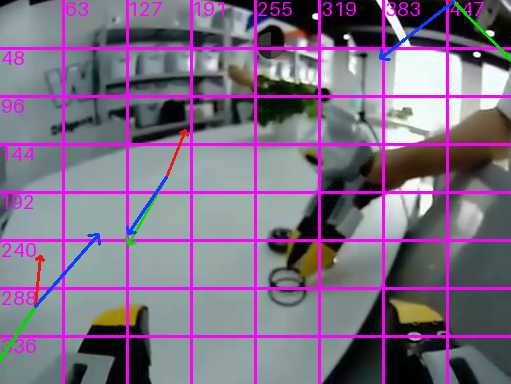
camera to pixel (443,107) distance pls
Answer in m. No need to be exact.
Estimated at 3.3 m.
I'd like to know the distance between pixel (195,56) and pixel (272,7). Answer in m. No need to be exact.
Best guess: 2.2 m.
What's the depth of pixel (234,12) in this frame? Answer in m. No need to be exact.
Approximately 2.2 m.
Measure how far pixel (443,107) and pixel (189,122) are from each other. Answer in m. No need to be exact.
About 4.8 m apart.
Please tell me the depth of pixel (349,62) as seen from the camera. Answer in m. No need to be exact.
It's about 1.8 m away.
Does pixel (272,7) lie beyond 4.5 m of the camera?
No.
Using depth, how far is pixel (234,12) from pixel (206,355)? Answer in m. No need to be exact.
About 3.2 m, straight-line.
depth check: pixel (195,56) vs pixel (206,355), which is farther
Pixel (195,56).
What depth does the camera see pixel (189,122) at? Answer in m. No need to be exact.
Pixel (189,122) sits about 2.3 m away.
